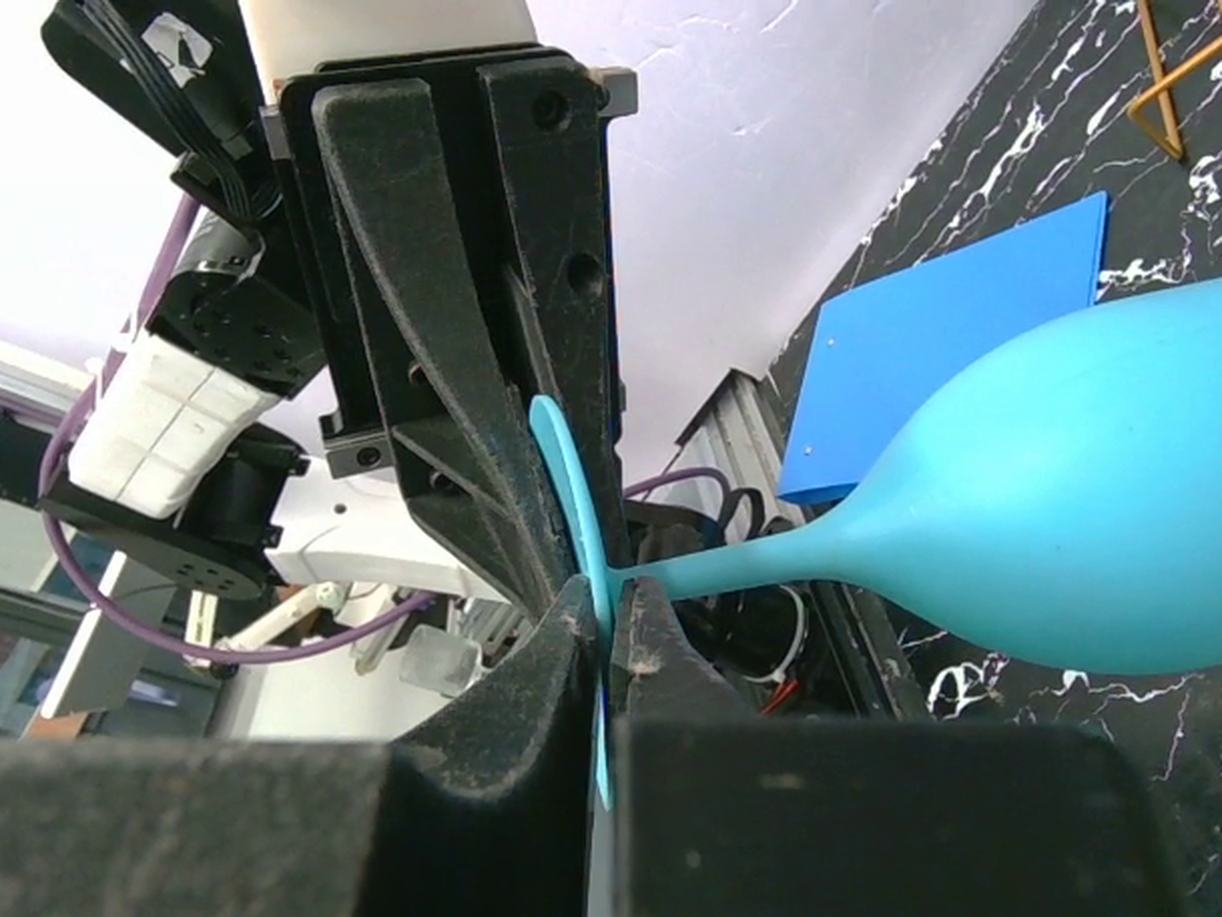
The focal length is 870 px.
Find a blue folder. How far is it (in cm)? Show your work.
Position in the image: (907, 330)
Endpoints: (791, 433), (1102, 192)
Size in pixels = sqrt((1102 - 791)**2 + (433 - 192)**2) = 393 px
Real size ~ 24.4 cm
Distance = focal length * real size / size in pixels = 870 * 24.4 / 393 = 54.0 cm
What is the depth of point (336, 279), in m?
0.181
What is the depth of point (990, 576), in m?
0.155
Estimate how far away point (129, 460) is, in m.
0.406
